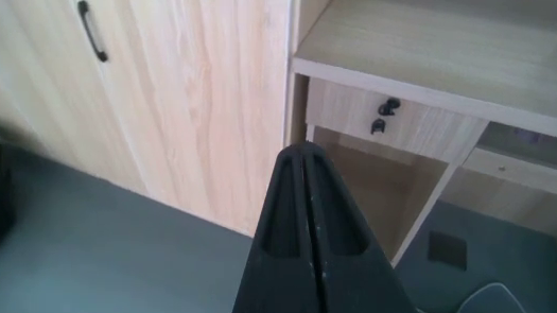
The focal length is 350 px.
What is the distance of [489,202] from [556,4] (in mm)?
634

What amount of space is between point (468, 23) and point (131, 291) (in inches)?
39.74

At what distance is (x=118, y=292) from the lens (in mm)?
944

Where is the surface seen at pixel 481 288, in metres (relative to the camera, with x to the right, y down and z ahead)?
(0.585, 0.382, 1.025)

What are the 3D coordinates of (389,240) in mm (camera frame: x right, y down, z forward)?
(307, 234, 973)

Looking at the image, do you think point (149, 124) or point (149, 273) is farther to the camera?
point (149, 273)

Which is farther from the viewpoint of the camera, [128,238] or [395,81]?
[128,238]

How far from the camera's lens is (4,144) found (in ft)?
4.014

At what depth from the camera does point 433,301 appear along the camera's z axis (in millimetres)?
999

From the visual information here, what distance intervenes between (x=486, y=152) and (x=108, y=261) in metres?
0.973

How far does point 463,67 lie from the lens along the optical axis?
578 mm

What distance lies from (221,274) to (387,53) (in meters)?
0.724

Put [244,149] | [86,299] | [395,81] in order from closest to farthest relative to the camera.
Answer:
[395,81] → [244,149] → [86,299]

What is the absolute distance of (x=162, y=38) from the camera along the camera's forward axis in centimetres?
64.6

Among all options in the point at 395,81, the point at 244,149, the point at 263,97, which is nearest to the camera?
the point at 395,81

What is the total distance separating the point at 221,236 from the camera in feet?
3.461

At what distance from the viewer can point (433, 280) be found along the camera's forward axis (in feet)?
3.396

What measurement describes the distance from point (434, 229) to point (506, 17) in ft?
2.192

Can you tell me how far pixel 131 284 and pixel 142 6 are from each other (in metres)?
0.726

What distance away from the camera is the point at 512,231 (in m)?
1.137

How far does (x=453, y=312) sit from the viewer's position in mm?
984

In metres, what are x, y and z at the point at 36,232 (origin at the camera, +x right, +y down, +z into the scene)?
(-0.731, 0.232, 1.040)

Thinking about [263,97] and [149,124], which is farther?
[149,124]
